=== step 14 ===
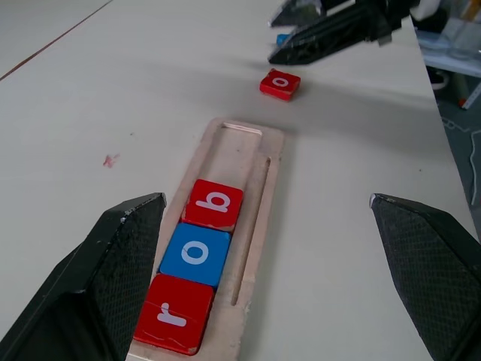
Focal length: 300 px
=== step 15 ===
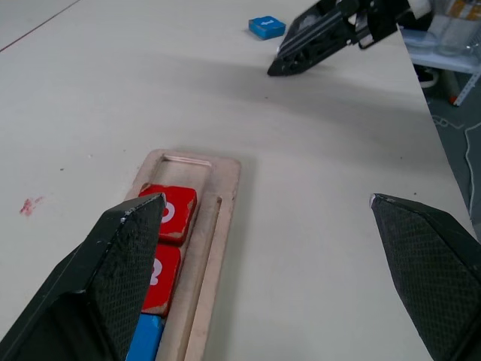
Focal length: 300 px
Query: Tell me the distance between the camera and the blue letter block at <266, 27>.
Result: around 0.299 m
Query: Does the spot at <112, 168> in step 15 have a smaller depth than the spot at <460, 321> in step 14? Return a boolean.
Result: false
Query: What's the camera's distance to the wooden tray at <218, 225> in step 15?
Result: around 0.154 m
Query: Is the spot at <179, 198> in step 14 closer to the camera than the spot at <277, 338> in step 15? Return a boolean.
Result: false
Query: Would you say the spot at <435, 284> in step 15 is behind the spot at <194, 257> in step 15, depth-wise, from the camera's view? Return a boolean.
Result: false
